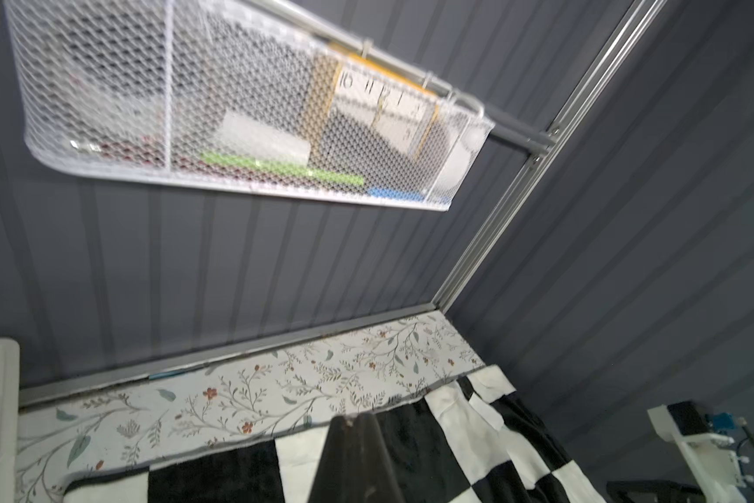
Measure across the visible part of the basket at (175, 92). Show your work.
Actual span ≈ 38.5 cm
Edge pixels: (18, 74), (491, 121)
Span in pixels = √((491 − 18)² + (121 − 74)²) = 475 px
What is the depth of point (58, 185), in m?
0.278
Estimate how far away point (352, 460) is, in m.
0.073
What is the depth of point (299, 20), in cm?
25.7
